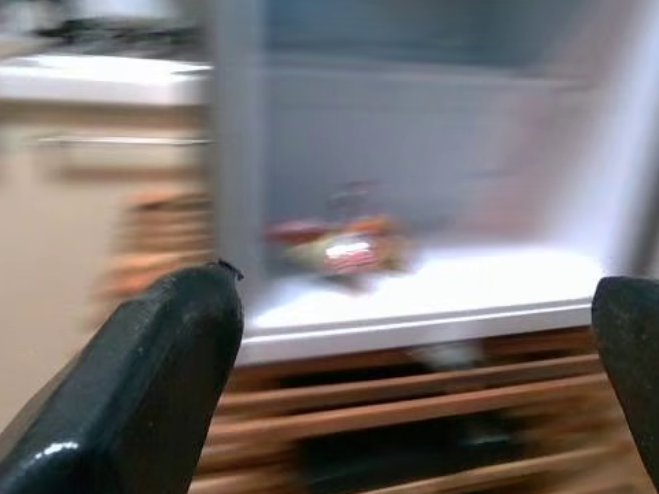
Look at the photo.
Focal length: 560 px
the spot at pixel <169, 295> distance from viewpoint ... 8 cm.
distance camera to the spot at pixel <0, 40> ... 98 cm.
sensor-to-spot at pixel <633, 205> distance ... 51 cm.
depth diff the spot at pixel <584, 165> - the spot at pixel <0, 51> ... -29 cm.
